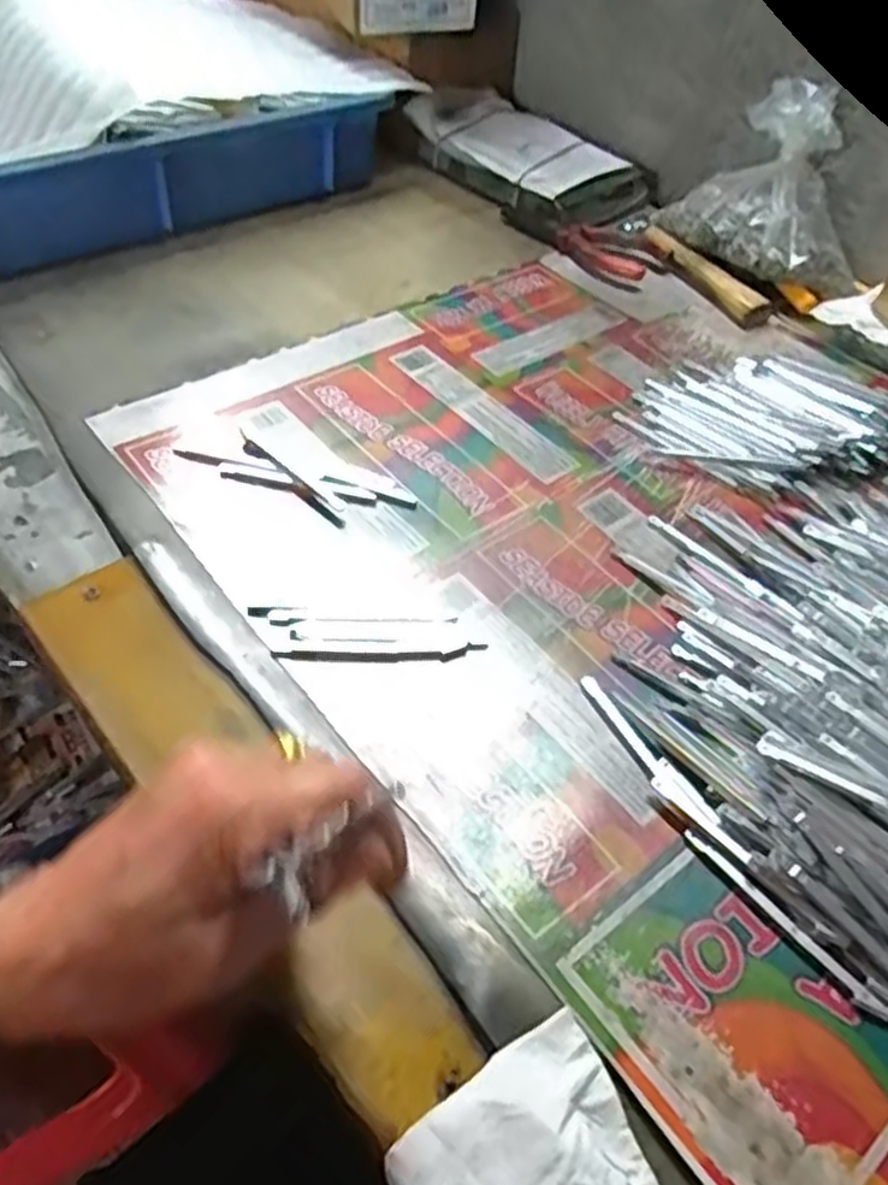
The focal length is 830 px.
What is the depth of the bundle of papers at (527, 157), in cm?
74.7
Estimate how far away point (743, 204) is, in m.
0.591
